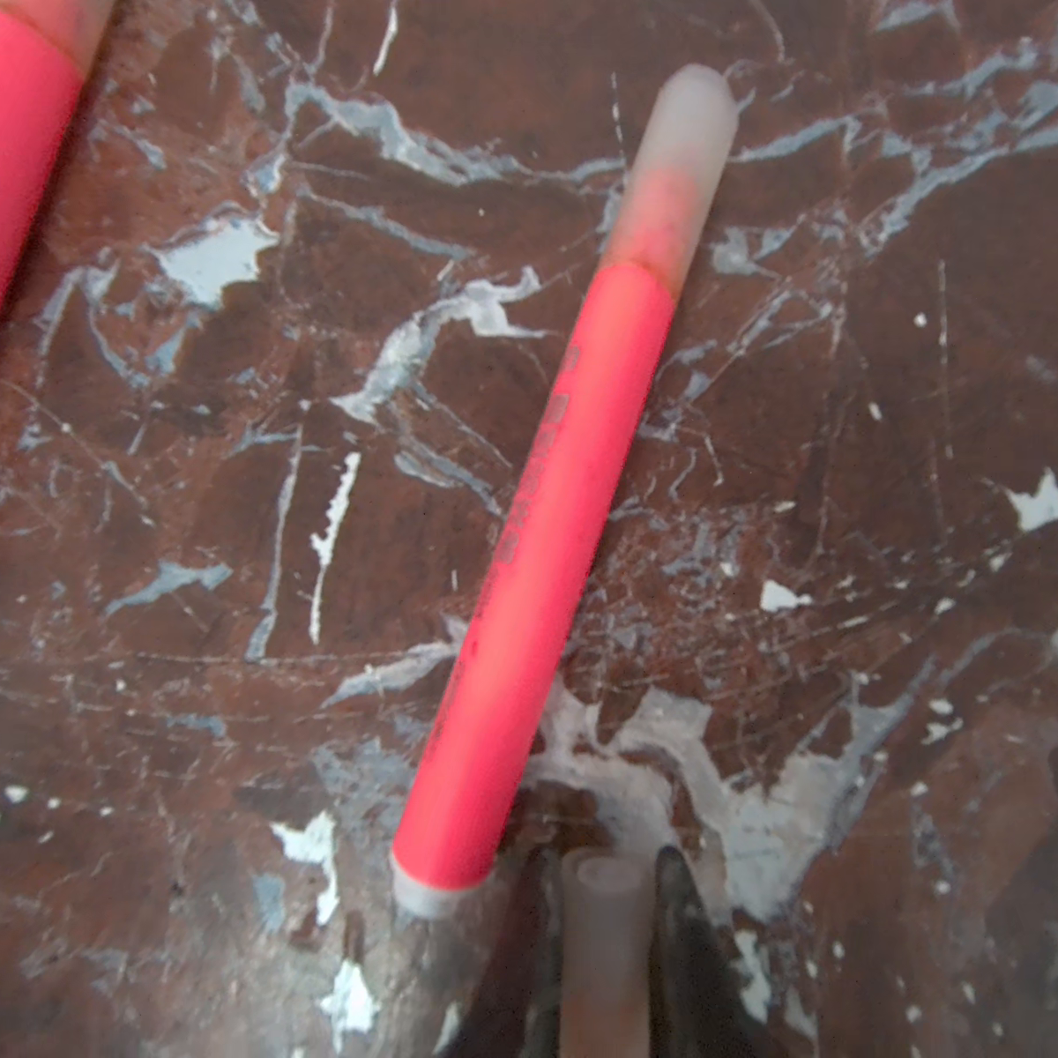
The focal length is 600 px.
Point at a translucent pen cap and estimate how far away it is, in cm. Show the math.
Position in the image: (675, 170)
Edge pixels: (634, 162), (715, 190)
Size in pixels = √((715 - 634)² + (190 - 162)²) = 86 px
True size ≈ 1.5 cm
Distance from the camera = focal length × true size / size in pixels = 600 × 1.5 / 86 = 10.5 cm
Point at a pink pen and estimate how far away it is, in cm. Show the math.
Position in the image: (558, 516)
Edge pixels: (420, 915), (710, 70)
Size in pixels = √((710 - 420)² + (915 - 70)²) = 893 px
True size ≈ 14.4 cm
Distance from the camera = focal length × true size / size in pixels = 600 × 14.4 / 893 = 9.7 cm
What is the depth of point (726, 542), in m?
0.105
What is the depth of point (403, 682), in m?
0.102
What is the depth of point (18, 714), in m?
0.102
